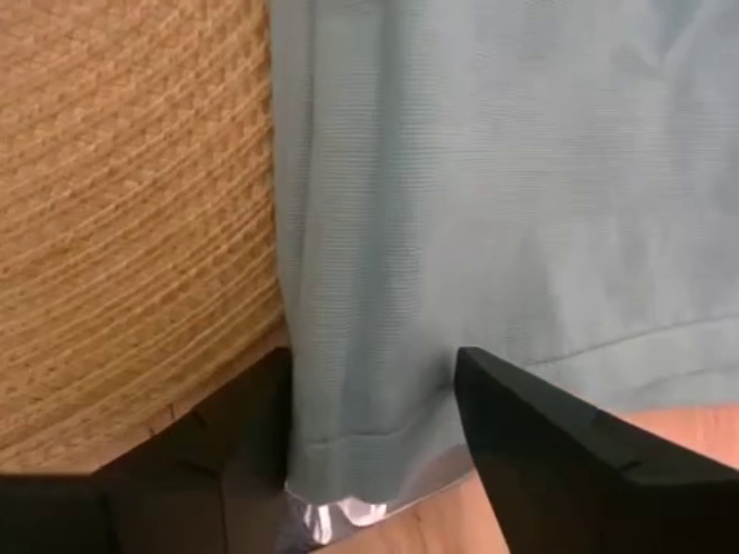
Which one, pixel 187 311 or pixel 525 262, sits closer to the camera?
pixel 187 311

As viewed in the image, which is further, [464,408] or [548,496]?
[464,408]

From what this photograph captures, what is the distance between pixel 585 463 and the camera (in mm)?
64

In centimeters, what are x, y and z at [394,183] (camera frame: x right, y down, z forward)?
(0.5, -1.9, 10.3)

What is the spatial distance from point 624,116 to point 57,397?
145 millimetres

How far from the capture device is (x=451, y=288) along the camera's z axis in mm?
113

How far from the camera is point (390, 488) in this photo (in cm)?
10.4

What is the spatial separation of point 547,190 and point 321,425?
3.06 inches

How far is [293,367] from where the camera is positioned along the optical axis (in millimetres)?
97

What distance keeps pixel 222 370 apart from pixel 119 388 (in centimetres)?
2.1

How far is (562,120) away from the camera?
123 mm

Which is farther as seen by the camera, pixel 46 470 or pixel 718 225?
pixel 718 225

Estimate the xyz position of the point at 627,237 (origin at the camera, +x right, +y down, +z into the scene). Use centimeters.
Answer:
(6.8, -1.0, 13.8)

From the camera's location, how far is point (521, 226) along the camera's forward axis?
0.122 m

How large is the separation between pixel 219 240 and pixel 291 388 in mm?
34

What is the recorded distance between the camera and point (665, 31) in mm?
135

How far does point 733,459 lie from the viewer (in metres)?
0.179

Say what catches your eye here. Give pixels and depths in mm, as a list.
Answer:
- cloth (494, 183): 117 mm
- mat (48, 200): 87 mm
